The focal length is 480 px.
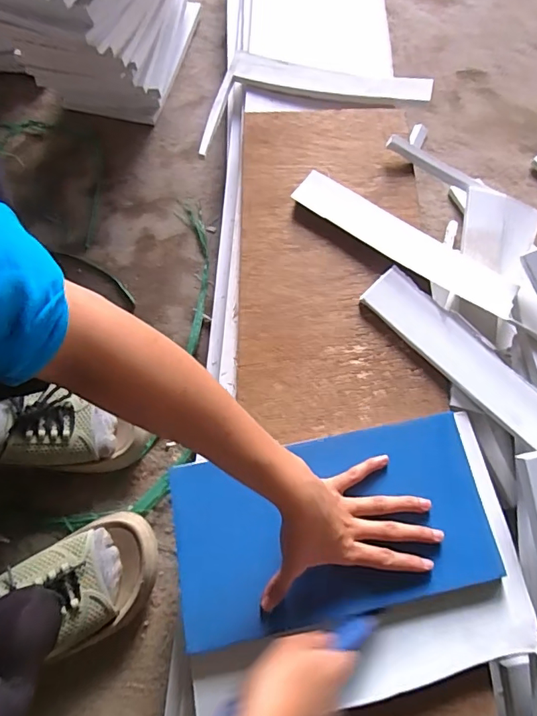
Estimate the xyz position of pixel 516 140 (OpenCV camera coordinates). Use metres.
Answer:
(0.411, -0.364, 0.737)

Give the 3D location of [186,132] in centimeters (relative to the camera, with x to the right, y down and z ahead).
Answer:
(-12.9, -36.3, 73.2)

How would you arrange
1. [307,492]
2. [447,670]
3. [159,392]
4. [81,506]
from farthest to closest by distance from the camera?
[81,506] > [447,670] > [307,492] > [159,392]

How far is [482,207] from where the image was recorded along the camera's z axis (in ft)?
1.87

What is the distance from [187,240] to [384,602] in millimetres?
501

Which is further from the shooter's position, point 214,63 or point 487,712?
point 214,63

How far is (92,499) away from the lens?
56.5 centimetres

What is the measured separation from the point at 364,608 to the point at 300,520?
11.9 centimetres

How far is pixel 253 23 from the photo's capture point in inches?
32.72

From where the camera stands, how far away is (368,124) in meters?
0.62

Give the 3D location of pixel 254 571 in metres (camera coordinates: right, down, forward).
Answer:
(-0.011, 0.183, 0.438)

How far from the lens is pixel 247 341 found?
1.750 feet

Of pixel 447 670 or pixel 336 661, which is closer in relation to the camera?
pixel 336 661

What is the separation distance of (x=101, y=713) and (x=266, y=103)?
75.3 centimetres

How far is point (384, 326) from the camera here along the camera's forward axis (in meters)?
0.53

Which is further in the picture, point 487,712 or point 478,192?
point 478,192

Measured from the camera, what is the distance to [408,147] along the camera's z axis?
0.59 meters

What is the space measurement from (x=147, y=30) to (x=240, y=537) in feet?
2.11

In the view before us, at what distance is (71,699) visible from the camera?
506 mm

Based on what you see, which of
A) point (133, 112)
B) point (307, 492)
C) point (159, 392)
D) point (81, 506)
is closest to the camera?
point (159, 392)

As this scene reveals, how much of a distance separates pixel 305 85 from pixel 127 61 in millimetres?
251

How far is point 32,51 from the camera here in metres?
0.59

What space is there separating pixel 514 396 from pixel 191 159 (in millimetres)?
560
